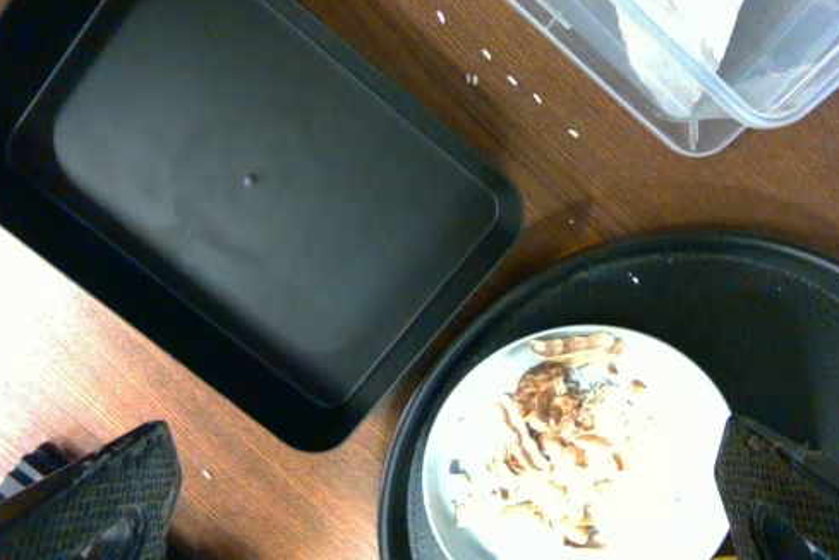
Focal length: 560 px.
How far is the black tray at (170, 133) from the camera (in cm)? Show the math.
Physical size: about 27.9 cm
Opposite edges: (9, 5), (435, 330)
Size in the image = sqrt((435 - 9)^2 + (330 - 5)^2) = 536 px
Depth = focal length * physical size / size in the image = 560 * 27.9 / 536 = 29.1 cm
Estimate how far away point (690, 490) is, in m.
0.342
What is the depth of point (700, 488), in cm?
33.9
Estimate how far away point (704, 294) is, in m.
0.330
